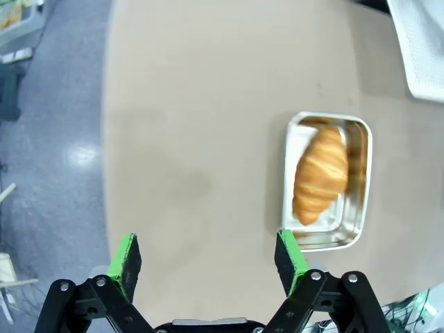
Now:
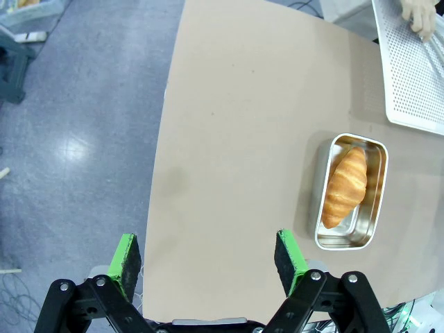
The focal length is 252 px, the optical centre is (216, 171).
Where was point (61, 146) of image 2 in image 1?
[60, 155]
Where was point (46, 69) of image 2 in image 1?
[37, 83]
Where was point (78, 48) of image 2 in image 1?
[64, 58]
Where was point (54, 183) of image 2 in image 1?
[59, 193]
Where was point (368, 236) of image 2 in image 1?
[355, 233]
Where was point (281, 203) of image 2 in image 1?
[245, 201]
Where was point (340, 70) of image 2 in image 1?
[303, 38]
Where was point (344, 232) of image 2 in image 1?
[328, 227]
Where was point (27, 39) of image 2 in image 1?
[14, 58]
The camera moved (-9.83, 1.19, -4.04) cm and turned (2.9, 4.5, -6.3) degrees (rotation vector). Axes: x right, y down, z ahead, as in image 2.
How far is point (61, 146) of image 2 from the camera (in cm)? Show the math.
In image 1: (60, 155)
Lens distortion: too large to triangulate
Depth ≈ 116.4 cm
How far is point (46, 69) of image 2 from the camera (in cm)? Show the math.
In image 1: (37, 83)
Lens distortion: too large to triangulate
Depth ≈ 111.8 cm
